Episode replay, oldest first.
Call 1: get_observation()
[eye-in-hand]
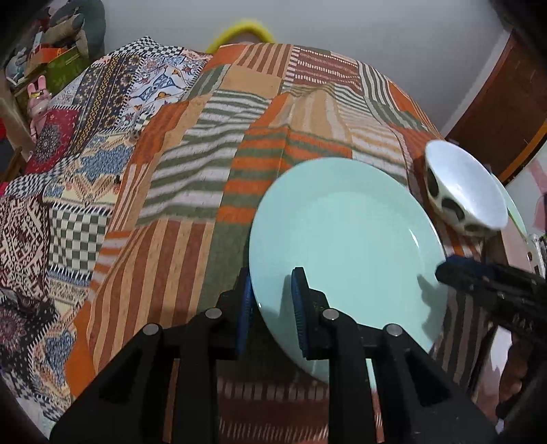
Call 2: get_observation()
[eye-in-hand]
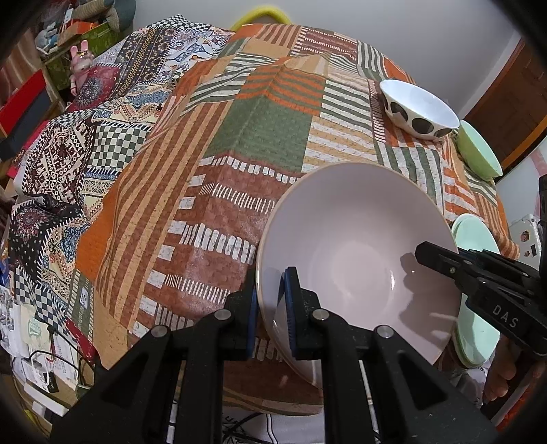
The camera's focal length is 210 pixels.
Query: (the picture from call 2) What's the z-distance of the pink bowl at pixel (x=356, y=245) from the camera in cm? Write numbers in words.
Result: Sixteen centimetres
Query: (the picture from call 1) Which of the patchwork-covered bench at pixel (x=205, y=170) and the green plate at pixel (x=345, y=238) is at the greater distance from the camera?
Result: The patchwork-covered bench
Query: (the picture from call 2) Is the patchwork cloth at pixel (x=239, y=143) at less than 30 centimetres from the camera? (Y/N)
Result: Y
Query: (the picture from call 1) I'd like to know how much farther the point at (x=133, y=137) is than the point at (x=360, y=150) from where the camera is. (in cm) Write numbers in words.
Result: Twelve centimetres
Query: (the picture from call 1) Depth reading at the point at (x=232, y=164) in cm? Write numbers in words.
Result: Seventeen centimetres
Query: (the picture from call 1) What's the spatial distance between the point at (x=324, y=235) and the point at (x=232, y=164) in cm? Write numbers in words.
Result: Ten centimetres
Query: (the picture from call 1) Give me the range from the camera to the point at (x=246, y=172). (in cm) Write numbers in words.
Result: Seventeen centimetres
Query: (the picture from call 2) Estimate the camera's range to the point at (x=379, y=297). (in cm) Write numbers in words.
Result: Fifteen centimetres
